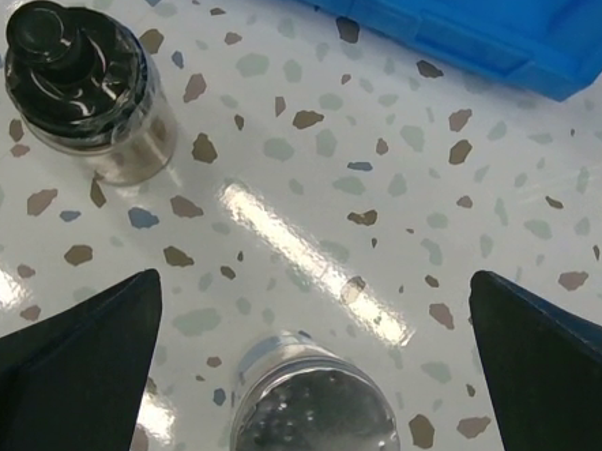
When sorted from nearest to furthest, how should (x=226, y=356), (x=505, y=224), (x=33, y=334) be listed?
(x=33, y=334)
(x=226, y=356)
(x=505, y=224)

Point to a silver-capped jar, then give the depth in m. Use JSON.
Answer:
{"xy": [312, 450], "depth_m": 0.177}

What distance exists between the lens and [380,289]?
1.118 feet

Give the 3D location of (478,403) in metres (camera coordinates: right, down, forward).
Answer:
(0.114, 0.114, 0.339)

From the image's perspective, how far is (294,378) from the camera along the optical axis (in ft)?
0.593

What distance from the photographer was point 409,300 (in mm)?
342

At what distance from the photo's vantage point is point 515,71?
32.7 centimetres

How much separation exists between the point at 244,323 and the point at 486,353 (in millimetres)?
213

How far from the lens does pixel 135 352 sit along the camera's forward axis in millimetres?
132

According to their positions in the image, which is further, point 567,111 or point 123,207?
point 567,111

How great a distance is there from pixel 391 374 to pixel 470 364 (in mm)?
53

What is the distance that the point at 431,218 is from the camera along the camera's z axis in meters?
0.350

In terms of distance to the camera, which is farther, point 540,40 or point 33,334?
point 540,40

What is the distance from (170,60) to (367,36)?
0.131 meters

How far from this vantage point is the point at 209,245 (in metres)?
0.331

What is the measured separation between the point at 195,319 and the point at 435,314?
0.495ft

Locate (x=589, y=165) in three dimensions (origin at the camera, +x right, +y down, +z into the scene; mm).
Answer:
(204, -42, 369)

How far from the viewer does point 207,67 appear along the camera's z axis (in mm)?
345
